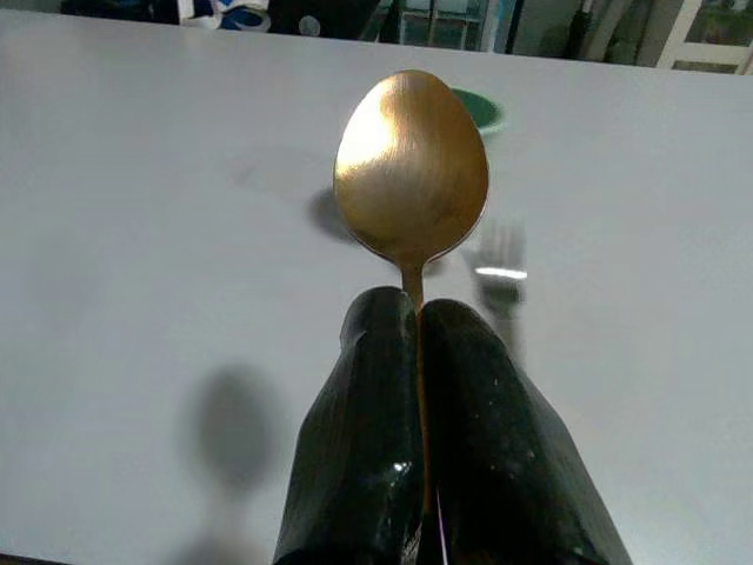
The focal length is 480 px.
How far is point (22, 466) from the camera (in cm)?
18.3
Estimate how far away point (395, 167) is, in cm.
12.9
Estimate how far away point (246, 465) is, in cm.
18.9
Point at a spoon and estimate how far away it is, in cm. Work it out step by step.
Location: (412, 171)
Endpoints: (365, 244), (458, 99)
Apparent span = sqrt((458 - 365)**2 + (244 - 99)**2) = 172 px
True span ~ 4.8 cm
Distance = focal length * true span / apparent span = 480 * 4.8 / 172 = 13.4 cm
